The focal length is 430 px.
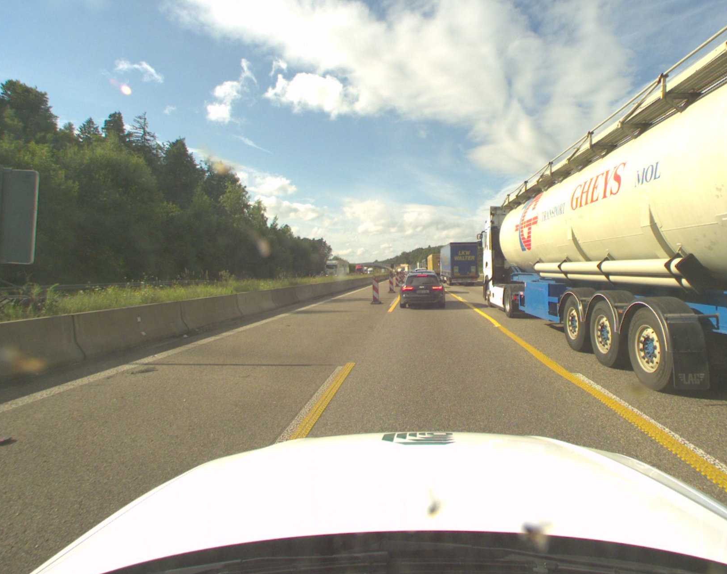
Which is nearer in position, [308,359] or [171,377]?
[171,377]

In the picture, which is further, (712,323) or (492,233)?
(492,233)

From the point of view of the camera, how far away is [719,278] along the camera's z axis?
4627 mm

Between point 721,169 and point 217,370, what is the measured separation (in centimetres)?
705

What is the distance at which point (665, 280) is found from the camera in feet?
16.3

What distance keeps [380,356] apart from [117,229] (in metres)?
40.8

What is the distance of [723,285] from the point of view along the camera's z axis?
15.3 feet

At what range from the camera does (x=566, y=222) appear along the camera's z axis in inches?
299

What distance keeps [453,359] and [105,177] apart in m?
42.7

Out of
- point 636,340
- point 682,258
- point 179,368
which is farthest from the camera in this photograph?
point 179,368

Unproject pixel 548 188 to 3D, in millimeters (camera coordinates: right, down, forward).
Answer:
(4352, -2287, 9593)

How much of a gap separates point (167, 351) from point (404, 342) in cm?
466

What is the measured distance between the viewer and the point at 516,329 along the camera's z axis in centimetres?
1055

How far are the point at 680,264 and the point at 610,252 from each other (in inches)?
84.5

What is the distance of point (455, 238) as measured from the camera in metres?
38.4

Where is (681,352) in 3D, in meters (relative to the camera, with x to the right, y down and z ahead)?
(3.42, 0.70, 4.32)

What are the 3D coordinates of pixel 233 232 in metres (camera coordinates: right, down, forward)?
(-19.93, -8.53, 70.27)

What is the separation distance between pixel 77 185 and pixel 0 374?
39046mm

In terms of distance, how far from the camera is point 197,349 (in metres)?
9.18

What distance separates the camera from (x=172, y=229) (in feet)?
181

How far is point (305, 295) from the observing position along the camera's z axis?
23946 mm

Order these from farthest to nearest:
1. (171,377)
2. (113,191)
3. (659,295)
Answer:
(113,191) > (171,377) > (659,295)

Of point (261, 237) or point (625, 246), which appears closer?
point (625, 246)
